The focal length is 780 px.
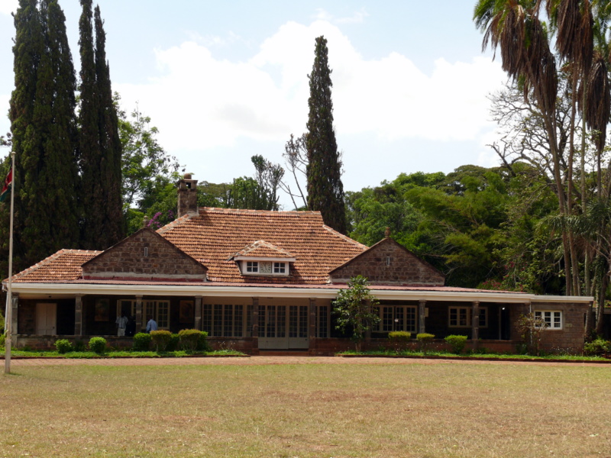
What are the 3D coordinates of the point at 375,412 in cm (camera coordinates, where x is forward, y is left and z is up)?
(1238, -111, -291)

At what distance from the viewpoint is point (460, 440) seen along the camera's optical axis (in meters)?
10.1

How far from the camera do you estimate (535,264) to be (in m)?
34.0

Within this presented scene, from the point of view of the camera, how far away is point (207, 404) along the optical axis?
12953 millimetres

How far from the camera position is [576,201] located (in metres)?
33.8

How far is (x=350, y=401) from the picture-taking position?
45.0ft

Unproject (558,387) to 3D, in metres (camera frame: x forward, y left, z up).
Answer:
(16.52, -5.35, -3.35)

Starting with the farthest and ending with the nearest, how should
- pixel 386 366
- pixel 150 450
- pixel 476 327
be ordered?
pixel 476 327 > pixel 386 366 > pixel 150 450

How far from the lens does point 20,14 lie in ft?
117

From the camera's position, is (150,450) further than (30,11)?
No

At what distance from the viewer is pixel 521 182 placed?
116 feet

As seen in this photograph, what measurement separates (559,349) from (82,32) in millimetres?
26859

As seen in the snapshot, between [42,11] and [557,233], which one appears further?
[42,11]

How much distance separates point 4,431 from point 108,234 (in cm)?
2730

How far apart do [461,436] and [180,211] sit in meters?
23.2

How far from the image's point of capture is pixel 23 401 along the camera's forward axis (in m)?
13.0

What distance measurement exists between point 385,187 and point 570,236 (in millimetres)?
29549

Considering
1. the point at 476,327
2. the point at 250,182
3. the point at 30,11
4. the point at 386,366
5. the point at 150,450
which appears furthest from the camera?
the point at 250,182

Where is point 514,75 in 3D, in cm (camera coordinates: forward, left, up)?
(2891, -772, 569)

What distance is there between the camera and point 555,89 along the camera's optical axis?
2991cm

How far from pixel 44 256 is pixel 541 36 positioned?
72.5 ft

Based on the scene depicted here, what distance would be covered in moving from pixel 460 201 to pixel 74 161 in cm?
1891

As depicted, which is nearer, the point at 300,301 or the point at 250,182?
the point at 300,301
